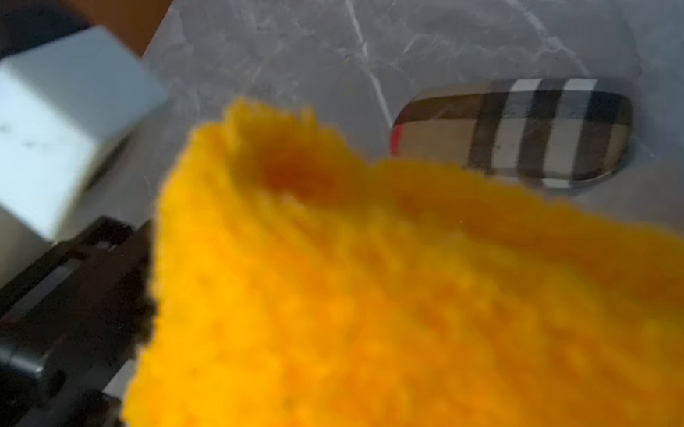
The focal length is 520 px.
Checking: how far is the spot at (582,108) from my camera right now in meters? Leave out the unit. 0.321
Say the depth of the spot at (586,128). Use meters. Leave out the unit. 0.315
I want to know how far the spot at (177,22) is from the camera. Use meters. Leave out the unit. 0.755
Is distance camera to the spot at (302,44) smaller than 0.34 metres? Answer yes or no. No
How far does the spot at (190,23) lie from the point of view of this shot in meters? Leave out the unit. 0.734
Please estimate how far the spot at (282,5) lies from the spot at (586,128). Use meters. Leave out the unit. 0.414
